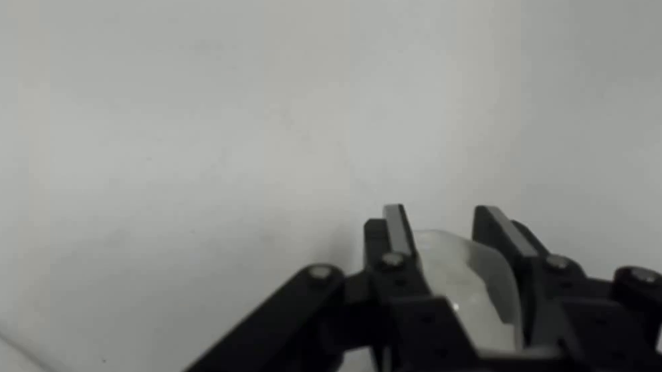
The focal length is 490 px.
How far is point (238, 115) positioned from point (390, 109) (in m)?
0.072

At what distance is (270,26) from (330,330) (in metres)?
0.168

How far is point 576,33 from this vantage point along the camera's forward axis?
0.234 meters

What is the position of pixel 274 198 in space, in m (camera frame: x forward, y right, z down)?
(0.228, -0.026, 0.006)

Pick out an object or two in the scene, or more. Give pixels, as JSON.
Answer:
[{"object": "jug", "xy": [465, 281]}]

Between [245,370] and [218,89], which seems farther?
[218,89]

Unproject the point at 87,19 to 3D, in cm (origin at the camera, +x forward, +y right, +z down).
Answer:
(23.8, -11.6, -8.0)

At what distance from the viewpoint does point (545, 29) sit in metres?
0.235

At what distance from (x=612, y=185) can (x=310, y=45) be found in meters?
0.157

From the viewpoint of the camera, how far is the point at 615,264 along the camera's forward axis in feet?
0.727

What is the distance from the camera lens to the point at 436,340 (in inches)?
3.57

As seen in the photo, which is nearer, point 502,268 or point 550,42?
point 502,268

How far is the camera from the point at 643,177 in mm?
226

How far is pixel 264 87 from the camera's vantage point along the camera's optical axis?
234mm

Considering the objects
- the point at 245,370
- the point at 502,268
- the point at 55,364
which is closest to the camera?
the point at 245,370

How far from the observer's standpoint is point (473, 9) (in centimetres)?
23.7

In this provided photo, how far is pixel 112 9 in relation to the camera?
0.782 feet

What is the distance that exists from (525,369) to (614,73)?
194 millimetres
